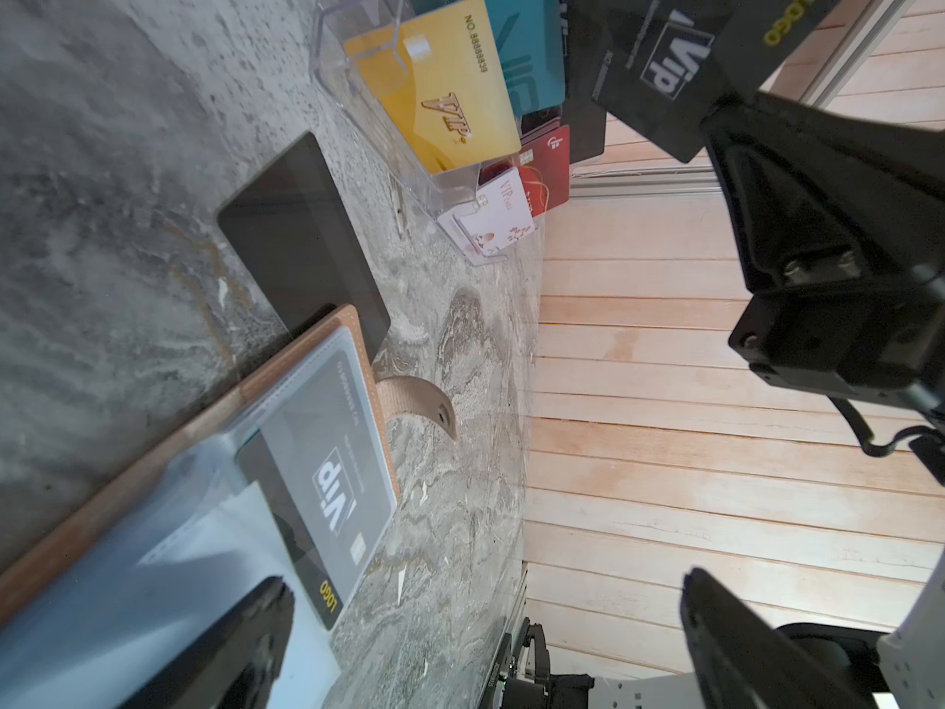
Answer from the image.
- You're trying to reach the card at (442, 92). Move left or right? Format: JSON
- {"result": "left"}
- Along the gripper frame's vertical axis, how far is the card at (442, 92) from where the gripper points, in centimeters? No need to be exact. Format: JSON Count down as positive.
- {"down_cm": -11}
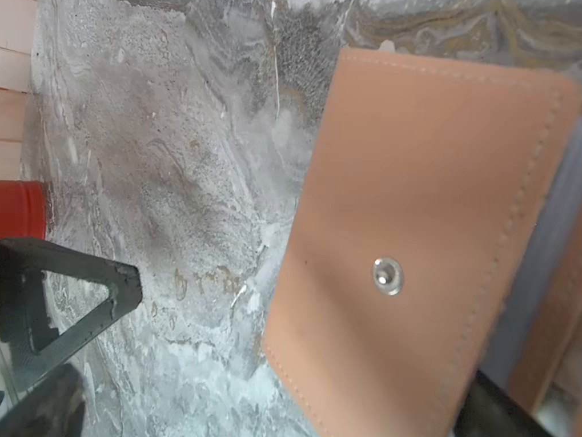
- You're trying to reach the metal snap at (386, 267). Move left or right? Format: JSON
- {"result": "right"}
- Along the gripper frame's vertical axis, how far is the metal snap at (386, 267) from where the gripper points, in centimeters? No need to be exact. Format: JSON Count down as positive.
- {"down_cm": -2}
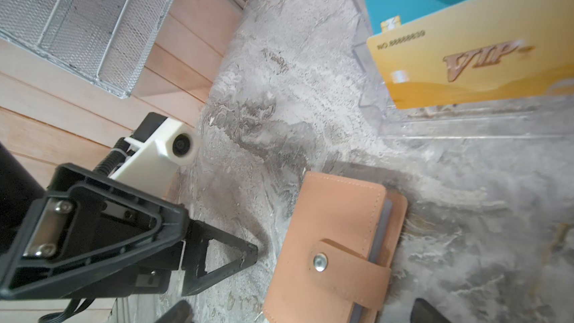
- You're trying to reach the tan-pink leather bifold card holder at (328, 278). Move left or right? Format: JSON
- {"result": "right"}
